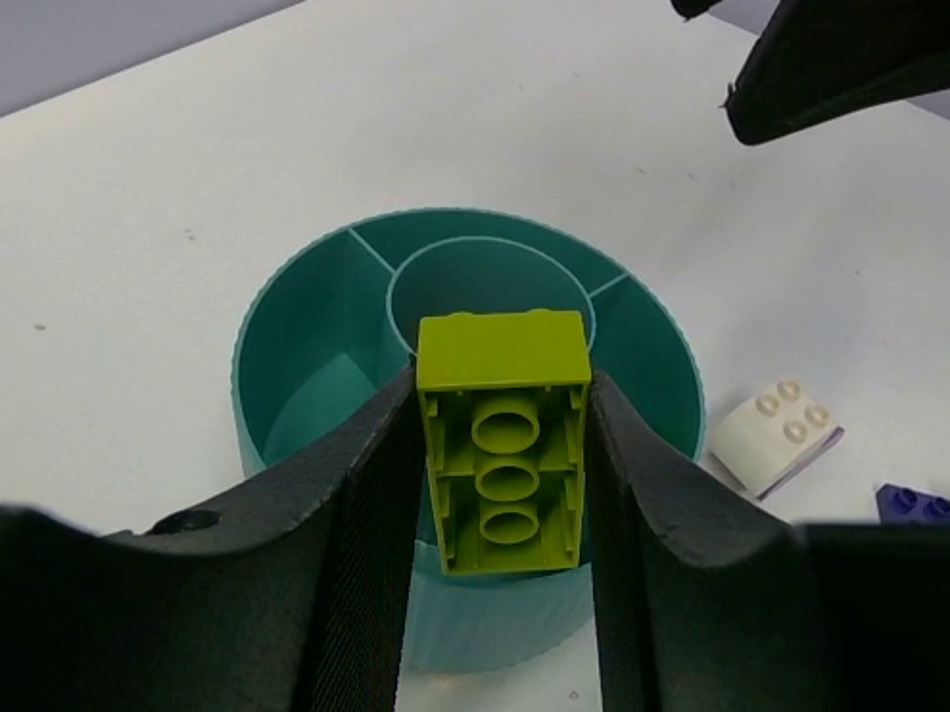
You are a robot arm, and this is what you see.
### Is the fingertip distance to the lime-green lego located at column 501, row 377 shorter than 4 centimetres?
yes

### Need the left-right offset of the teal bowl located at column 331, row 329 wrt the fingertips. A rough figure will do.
Around 8 centimetres left.

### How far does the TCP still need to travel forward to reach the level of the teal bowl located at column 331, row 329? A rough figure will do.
I'd say 10 centimetres.

